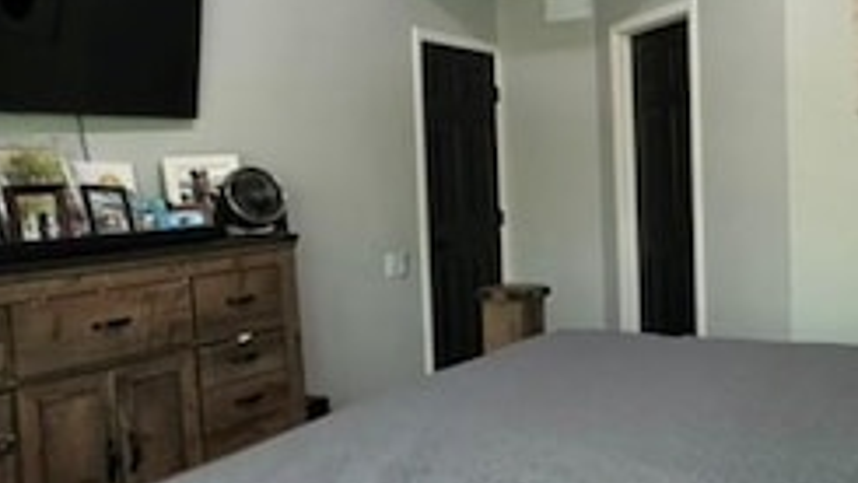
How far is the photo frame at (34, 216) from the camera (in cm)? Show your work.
Endpoints: (2, 204), (72, 204)
True span ≈ 20.3 cm
Span in the image = 72 - 2 = 70 px
Focal length ≈ 870 px
Distance from the camera = focal length × true span / span in the image = 870 × 20.3 / 70 = 252.3 cm
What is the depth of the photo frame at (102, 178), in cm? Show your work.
Endpoints: (68, 171), (137, 180)
True span ≈ 22.5 cm
Span in the image = √((137 - 68)² + (180 - 171)²) = 70 px
Distance from the camera = focal length × true span / span in the image = 870 × 22.5 / 70 = 279.6 cm
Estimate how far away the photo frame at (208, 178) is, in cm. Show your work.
Endpoints: (159, 166), (239, 166)
True span ≈ 29.1 cm
Span in the image = 239 - 159 = 80 px
Distance from the camera = focal length × true span / span in the image = 870 × 29.1 / 80 = 316.5 cm
